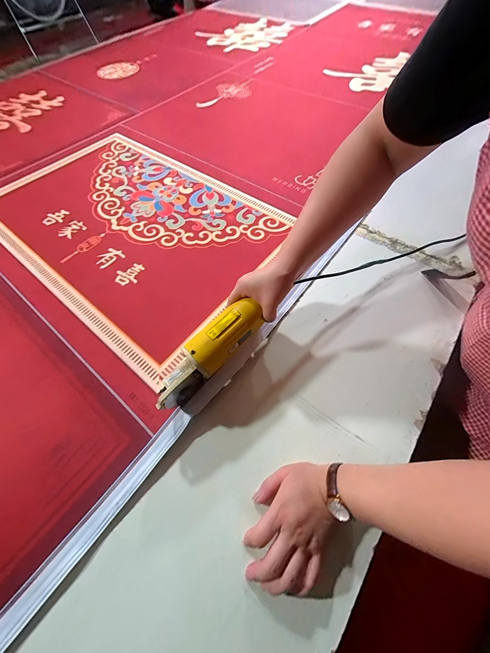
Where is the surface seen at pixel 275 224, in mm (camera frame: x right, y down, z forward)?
(74, -252, 556)

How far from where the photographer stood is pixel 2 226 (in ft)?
1.849

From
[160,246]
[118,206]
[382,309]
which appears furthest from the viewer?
[118,206]

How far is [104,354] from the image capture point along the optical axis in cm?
40.8

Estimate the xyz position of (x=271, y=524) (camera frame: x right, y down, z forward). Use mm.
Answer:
(31, 235, 267)

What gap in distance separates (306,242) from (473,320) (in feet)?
1.049

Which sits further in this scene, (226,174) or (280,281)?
(226,174)

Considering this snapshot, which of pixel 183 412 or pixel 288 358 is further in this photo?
pixel 288 358

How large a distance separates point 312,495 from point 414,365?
27.7cm

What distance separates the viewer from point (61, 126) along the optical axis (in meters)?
0.891

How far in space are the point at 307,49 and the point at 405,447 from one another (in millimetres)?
1727

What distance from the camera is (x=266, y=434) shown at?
1.149ft

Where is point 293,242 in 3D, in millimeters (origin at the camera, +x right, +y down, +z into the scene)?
(71, -122, 328)

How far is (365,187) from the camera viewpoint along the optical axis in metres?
0.303

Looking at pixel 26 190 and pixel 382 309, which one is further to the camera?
pixel 26 190

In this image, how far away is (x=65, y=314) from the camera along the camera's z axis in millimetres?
448

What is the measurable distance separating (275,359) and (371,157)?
1.032 feet

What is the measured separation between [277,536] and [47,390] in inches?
15.96

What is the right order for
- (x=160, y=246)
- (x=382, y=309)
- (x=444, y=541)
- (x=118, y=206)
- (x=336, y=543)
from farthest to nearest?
(x=118, y=206), (x=160, y=246), (x=382, y=309), (x=336, y=543), (x=444, y=541)

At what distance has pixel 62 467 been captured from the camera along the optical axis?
326 mm

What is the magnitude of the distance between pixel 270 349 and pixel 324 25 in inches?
74.56

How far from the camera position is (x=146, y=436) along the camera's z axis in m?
0.340

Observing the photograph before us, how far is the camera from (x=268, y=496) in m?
0.299
